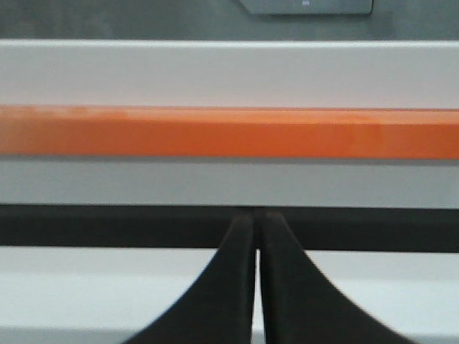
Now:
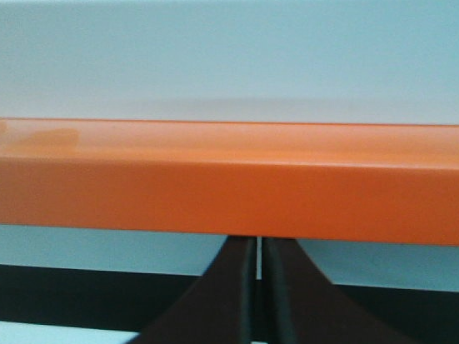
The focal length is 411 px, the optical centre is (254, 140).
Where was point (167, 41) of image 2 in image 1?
[167, 65]
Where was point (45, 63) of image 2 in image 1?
[105, 76]
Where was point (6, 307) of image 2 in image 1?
[48, 236]
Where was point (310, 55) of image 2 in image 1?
[233, 72]
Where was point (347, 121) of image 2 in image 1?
[252, 104]
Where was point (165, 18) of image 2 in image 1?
[167, 55]
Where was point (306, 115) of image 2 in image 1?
[233, 101]
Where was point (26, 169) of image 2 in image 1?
[101, 120]
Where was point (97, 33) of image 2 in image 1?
[134, 61]
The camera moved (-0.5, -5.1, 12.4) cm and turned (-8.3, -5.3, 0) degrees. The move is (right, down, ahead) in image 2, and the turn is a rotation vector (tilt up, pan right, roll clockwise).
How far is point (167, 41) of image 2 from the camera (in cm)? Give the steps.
Match in image 1: (167, 65)
Lens distortion: small
Corrected for the turn = (167, 65) rotated by (8.3, 5.3, 0) degrees = (204, 3)
Disparity in y = 3 - 41 = -38 px
Pixels from centre = 3 - 140 = -137 px
Depth = (focal length * move down - pixels from centre * move ahead) / disparity = (411 * (-5.1) - (-137) * 12.4) / (-38) = (-2096.1 - (-1698.8)) / (-38) = -397.3 / (-38) = 10.5 cm
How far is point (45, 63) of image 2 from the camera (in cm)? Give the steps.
Match in image 1: (105, 76)
Lens distortion: small
Corrected for the turn = (105, 76) rotated by (8.3, 5.3, 0) degrees = (143, 16)
Disparity in x = 143 - 45 = 98 px
Pixels from centre = 143 - 254 = -111 px
Depth = (focal length * move right - pixels from centre * move ahead) / disparity = (411 * (-0.5) - (-111) * 12.4) / 98 = (-205.5 - (-1376.4)) / 98 = 1170.9 / 98 = 11.9 cm
